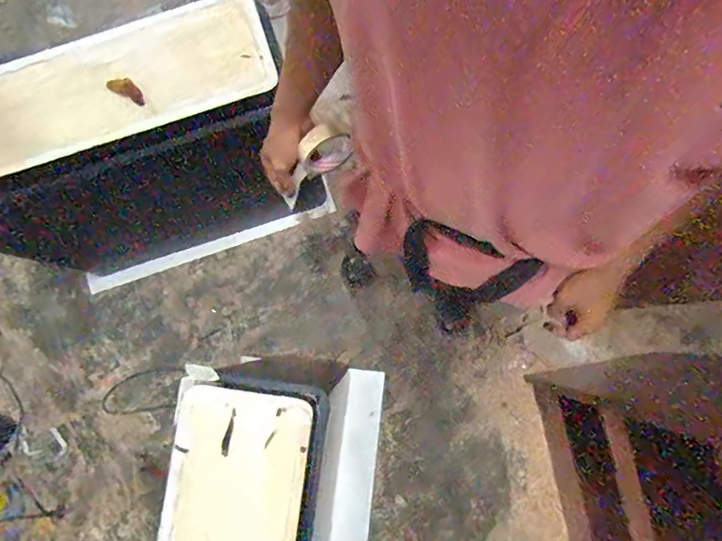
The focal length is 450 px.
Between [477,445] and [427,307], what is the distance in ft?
1.430

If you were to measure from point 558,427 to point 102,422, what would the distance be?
137.1 centimetres

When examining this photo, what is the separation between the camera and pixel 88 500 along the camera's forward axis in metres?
1.342

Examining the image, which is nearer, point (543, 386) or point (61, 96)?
point (61, 96)

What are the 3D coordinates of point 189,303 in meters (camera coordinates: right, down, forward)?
(-0.530, 0.103, 1.396)

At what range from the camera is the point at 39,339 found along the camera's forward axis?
4.551ft

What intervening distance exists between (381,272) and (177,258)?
649mm

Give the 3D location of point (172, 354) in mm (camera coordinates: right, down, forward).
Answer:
(-576, 257, 1375)

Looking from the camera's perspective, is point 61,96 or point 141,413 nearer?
point 61,96

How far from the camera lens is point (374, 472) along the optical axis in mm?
1336

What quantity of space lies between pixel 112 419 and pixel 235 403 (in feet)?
2.852

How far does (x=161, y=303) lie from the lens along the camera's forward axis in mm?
1396

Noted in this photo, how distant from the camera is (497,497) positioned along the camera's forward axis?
131.9 cm

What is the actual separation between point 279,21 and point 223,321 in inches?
34.97

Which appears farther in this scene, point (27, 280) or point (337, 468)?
point (27, 280)

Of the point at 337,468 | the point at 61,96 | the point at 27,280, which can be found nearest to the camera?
the point at 61,96

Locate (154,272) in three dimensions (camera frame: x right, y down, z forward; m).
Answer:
(-0.650, 0.007, 1.420)

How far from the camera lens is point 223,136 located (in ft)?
2.876

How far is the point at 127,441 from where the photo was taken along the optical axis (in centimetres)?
136.5

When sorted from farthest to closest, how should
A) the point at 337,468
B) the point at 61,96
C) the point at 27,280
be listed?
1. the point at 27,280
2. the point at 337,468
3. the point at 61,96

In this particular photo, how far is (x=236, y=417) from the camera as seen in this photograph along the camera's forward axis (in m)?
0.718

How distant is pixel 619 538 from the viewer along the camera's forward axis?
942 mm

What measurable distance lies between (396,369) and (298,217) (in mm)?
570
